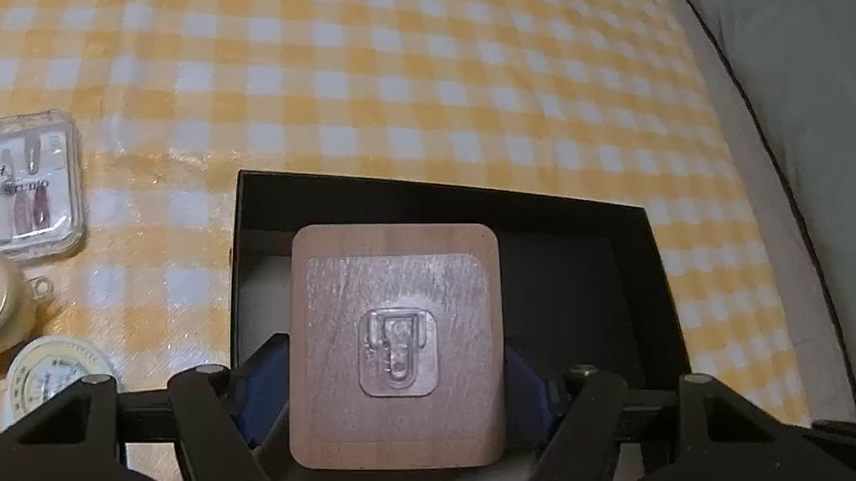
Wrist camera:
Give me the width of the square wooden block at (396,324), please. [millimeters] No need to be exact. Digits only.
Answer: 52
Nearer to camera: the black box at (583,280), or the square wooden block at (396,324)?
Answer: square wooden block
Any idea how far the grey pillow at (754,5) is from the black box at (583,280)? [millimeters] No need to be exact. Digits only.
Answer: 480
